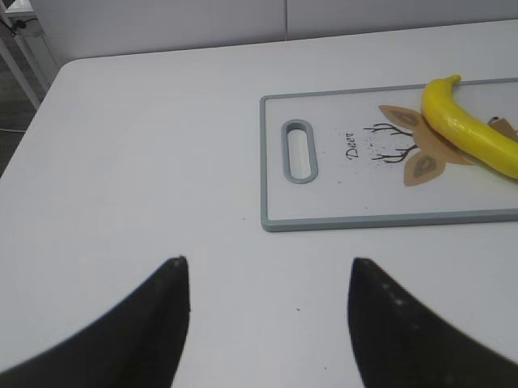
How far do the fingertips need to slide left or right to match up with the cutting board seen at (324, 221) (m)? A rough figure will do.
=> 0.06 m to the right
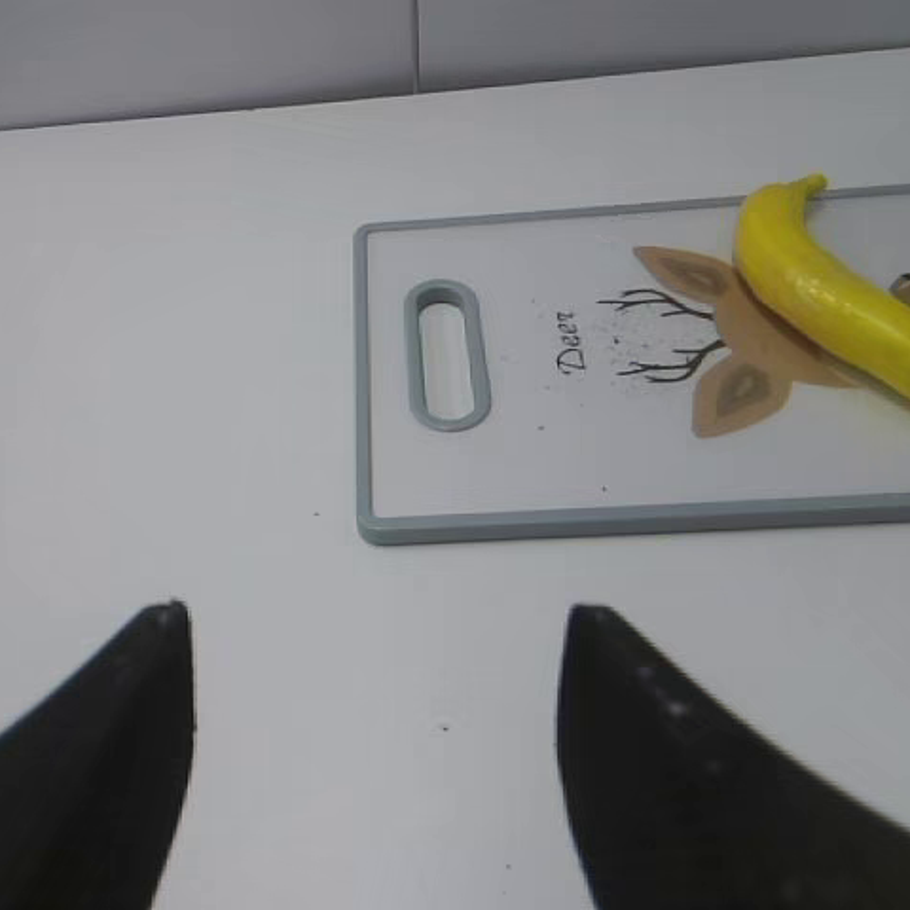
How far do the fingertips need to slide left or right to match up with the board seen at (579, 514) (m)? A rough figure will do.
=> 0.09 m to the right
